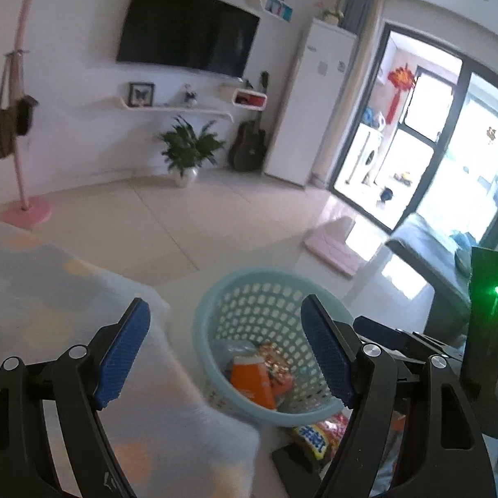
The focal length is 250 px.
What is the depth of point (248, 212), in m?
1.873
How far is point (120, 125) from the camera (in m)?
1.537
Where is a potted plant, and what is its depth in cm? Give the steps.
Location: (190, 147)
Edge pixels: (162, 155), (214, 132)
Size in the image = sqrt((214 - 162)^2 + (155 - 132)^2) = 57 px
True size: about 40.8 cm
Depth = focal length * true size / size in the image = 250 * 40.8 / 57 = 178.9 cm
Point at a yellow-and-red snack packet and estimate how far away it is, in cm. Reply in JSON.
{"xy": [321, 432], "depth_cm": 36.4}
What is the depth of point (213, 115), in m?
1.945
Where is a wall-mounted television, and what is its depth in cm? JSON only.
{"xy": [187, 32], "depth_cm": 130.6}
